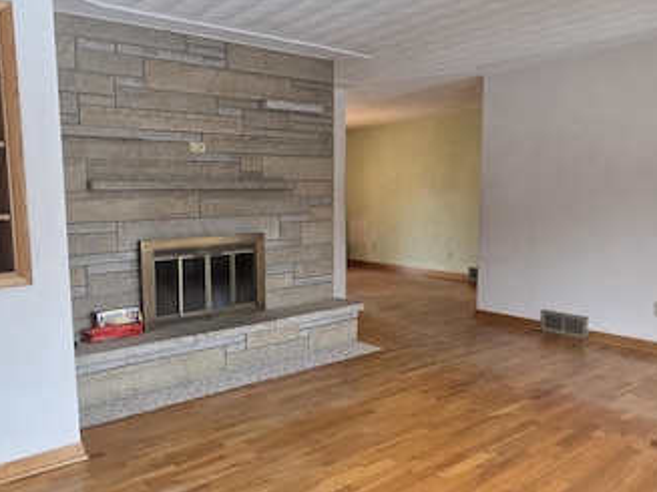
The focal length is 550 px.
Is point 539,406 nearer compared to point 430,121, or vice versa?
point 539,406

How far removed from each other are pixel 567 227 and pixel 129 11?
12.1 ft

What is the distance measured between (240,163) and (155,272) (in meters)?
1.03

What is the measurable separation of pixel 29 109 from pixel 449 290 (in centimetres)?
559

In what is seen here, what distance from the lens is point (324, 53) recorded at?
419cm

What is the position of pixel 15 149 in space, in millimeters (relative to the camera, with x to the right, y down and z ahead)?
(-1244, -383, 2059)

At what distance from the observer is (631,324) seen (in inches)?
176

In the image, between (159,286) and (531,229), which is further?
(531,229)

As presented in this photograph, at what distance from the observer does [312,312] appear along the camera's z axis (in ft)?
13.1

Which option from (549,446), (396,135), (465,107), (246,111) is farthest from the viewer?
(396,135)

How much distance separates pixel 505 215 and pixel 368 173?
395 cm

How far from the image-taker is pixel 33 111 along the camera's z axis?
213 centimetres

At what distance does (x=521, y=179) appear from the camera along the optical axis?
501 centimetres

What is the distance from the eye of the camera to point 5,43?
201 cm

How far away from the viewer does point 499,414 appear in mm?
3025

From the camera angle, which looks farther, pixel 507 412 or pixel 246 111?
pixel 246 111

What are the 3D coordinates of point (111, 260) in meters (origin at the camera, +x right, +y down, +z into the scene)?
(-1.36, 0.09, 3.30)

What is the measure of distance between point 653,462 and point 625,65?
2995 millimetres

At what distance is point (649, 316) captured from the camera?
438cm

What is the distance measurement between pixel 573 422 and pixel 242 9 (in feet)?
9.39

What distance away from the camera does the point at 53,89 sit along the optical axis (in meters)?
2.18

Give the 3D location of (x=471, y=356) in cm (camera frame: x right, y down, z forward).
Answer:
(101, 80, 410)

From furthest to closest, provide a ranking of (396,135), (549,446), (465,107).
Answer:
(396,135)
(465,107)
(549,446)
